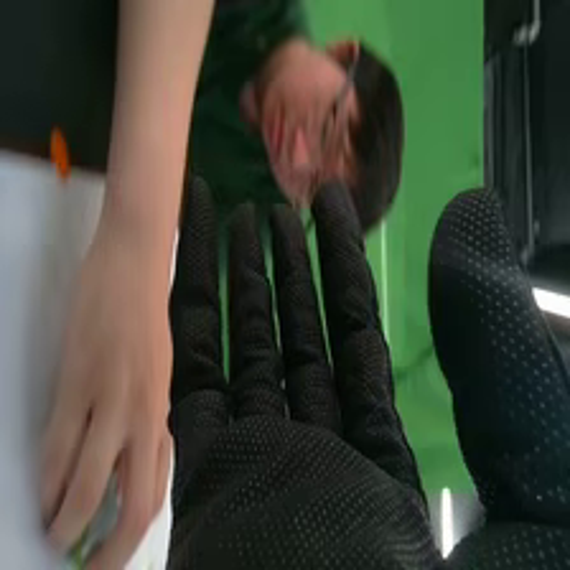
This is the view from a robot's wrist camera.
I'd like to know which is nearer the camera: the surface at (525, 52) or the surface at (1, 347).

the surface at (1, 347)

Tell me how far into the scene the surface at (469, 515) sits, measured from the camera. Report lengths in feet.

8.9 ft

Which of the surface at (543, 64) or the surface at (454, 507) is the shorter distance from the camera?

the surface at (543, 64)

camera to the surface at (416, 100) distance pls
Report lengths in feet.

4.4 ft

